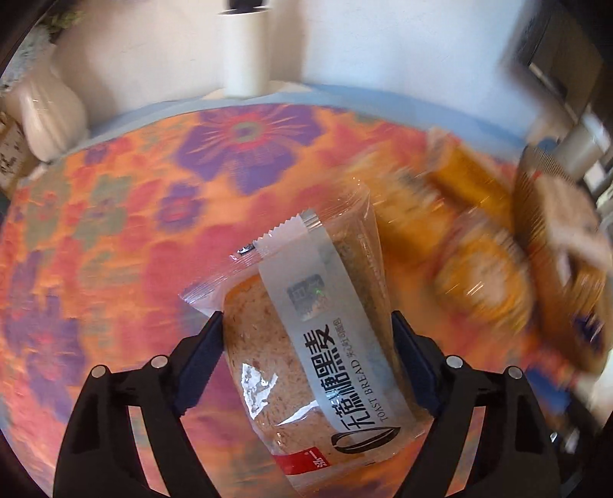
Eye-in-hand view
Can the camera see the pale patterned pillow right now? No.
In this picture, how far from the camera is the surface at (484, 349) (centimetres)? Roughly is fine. 13 centimetres.
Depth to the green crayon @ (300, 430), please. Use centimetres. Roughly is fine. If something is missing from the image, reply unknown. unknown
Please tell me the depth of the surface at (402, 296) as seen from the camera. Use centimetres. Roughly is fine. 14 centimetres.
